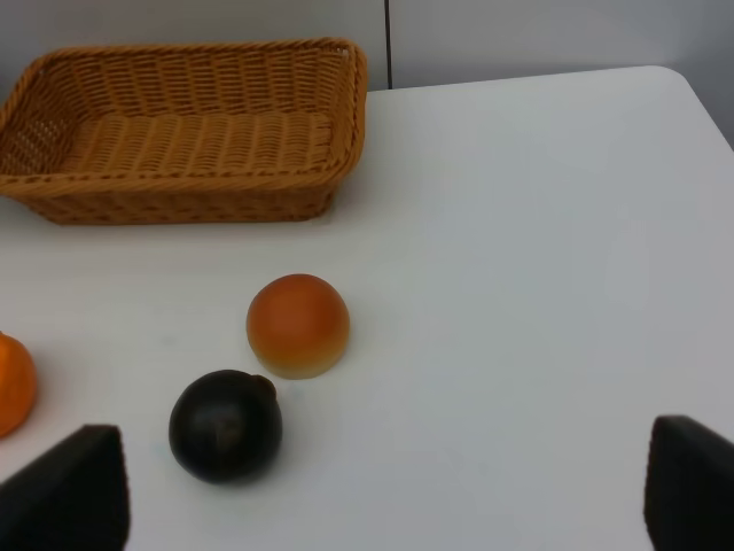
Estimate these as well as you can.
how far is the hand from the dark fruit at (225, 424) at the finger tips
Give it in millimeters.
267 millimeters
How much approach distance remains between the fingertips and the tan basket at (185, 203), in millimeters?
410 millimeters
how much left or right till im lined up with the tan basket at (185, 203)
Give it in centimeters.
12.8 centimeters to the left
